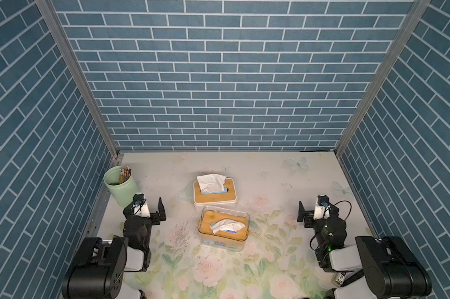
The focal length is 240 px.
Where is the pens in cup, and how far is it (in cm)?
(124, 173), 90.6 cm
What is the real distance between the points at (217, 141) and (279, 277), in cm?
69.5
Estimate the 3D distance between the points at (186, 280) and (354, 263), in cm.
53.8
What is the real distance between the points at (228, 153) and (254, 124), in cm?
20.9
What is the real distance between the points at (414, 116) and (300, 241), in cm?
58.5
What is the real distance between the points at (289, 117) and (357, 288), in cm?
76.3
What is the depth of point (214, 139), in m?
1.214
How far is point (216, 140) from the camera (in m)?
1.215
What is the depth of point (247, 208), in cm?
102.0
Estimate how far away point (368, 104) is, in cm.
103.1
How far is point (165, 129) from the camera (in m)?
1.154
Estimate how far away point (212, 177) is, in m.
0.957
